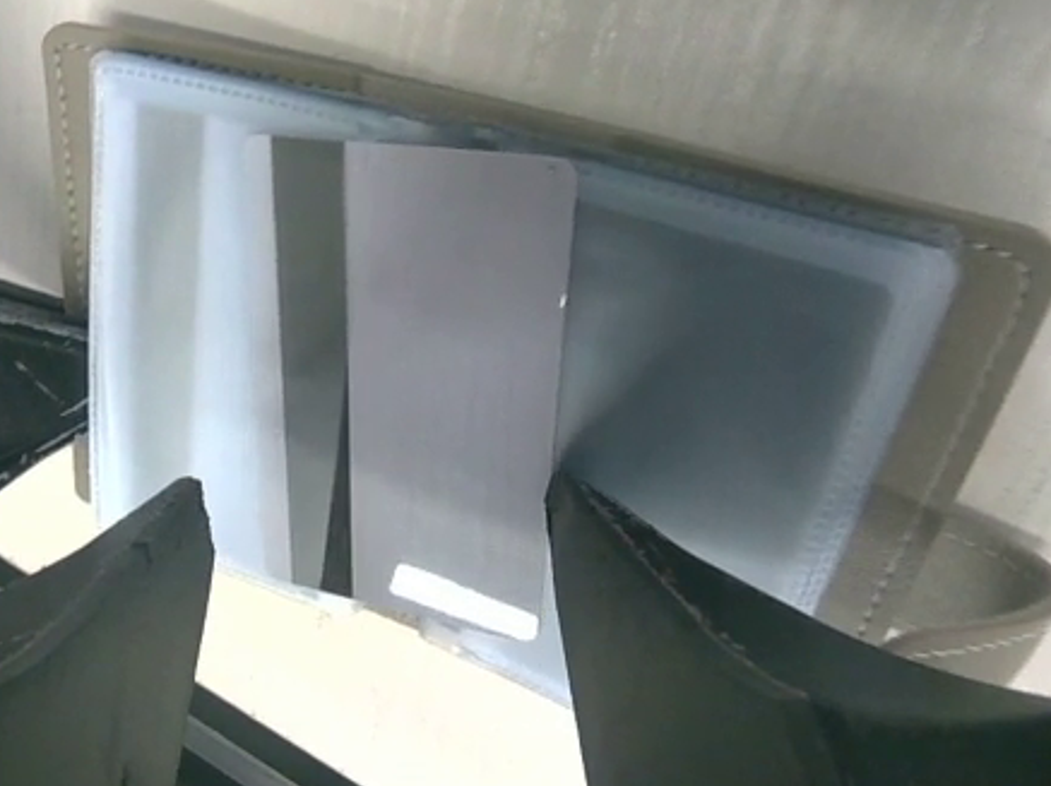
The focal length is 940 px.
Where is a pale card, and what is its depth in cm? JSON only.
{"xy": [446, 400], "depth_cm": 16.0}
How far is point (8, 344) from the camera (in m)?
0.173
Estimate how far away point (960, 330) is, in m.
0.125
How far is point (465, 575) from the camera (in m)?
0.172
